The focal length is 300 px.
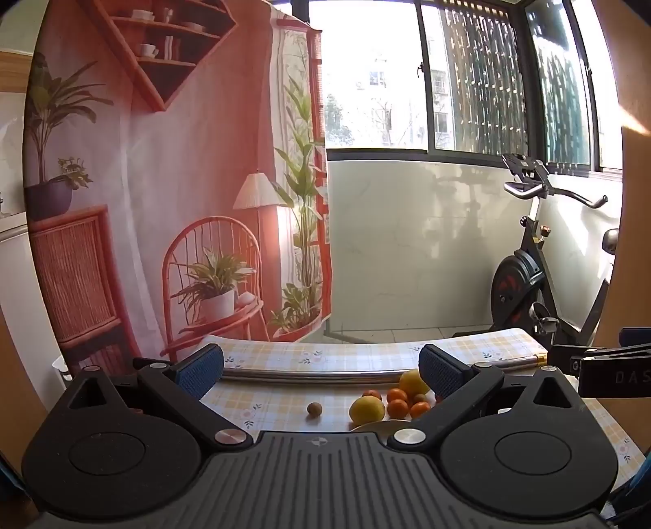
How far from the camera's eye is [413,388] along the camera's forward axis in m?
0.53

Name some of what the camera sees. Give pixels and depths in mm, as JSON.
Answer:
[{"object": "lone brown fruit", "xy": [314, 408], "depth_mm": 512}, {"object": "lemon", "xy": [367, 410], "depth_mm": 465}]

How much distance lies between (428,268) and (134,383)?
1.72m

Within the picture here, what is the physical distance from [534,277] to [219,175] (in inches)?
52.67

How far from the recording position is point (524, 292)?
116.9 cm

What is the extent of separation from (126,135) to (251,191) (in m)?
0.49

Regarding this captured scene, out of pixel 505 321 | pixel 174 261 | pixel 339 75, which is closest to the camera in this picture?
pixel 174 261

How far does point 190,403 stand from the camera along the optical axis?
0.234ft

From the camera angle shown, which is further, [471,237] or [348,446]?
[471,237]

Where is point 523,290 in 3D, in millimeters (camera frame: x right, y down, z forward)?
(941, 72, 1185)

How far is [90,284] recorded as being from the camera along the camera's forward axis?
22.44 inches

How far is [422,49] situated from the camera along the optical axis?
1.36 m

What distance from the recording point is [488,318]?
1.72m

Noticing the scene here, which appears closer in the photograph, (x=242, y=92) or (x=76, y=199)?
(x=76, y=199)

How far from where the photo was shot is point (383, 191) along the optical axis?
1549 millimetres

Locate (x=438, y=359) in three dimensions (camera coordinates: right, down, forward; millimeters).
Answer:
(48, 35, 115)

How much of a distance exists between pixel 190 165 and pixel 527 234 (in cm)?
142.0

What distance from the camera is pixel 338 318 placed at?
1753mm
